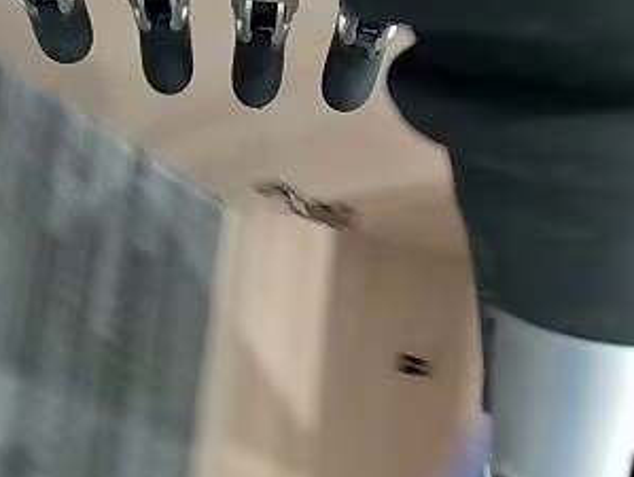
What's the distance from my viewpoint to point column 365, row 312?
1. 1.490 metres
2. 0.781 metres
2

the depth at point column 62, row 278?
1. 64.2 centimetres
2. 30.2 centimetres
1

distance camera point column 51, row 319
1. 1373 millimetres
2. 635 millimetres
2

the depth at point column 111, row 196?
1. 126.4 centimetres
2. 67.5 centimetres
2

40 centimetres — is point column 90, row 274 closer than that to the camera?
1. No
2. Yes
1

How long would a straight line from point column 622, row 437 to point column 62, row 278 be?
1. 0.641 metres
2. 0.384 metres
1

